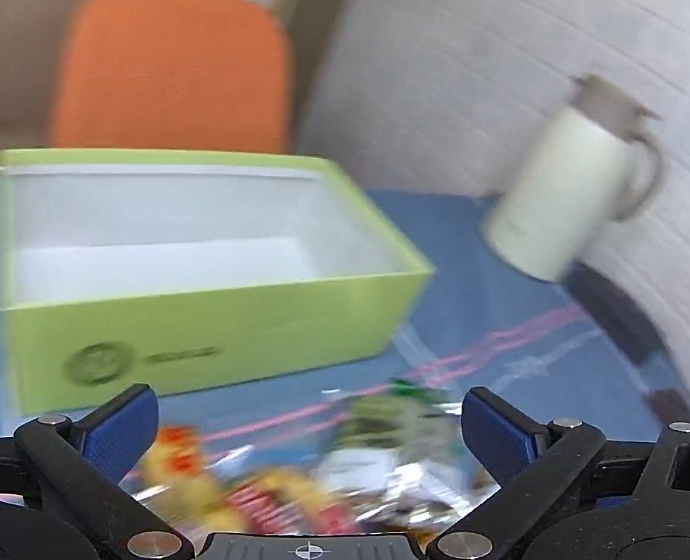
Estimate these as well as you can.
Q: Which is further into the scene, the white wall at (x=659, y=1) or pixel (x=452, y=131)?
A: pixel (x=452, y=131)
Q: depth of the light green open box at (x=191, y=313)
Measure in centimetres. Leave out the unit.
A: 27.2
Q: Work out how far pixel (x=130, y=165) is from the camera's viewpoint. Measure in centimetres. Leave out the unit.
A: 36.1
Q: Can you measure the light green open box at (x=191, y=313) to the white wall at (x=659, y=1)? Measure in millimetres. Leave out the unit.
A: 721
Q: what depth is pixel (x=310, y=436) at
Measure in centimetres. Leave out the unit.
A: 33.7
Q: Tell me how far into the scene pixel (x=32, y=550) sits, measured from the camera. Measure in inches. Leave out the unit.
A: 2.1
